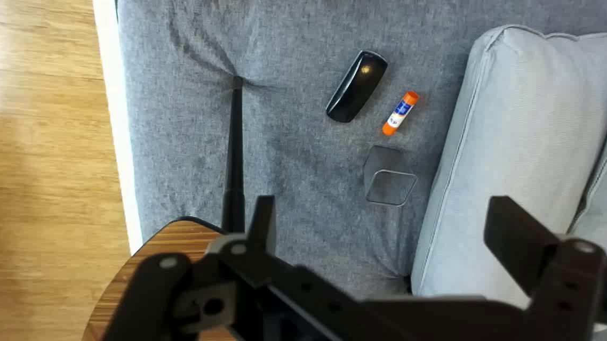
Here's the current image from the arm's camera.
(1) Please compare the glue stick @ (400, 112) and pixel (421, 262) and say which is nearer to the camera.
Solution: glue stick @ (400, 112)
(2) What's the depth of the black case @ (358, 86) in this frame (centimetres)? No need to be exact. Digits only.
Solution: 76
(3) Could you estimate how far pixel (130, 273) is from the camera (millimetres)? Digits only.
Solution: 384
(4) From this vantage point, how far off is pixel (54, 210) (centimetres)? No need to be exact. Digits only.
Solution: 137
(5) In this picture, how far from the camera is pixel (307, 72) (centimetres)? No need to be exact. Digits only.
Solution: 77
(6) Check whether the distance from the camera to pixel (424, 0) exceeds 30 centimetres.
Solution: yes
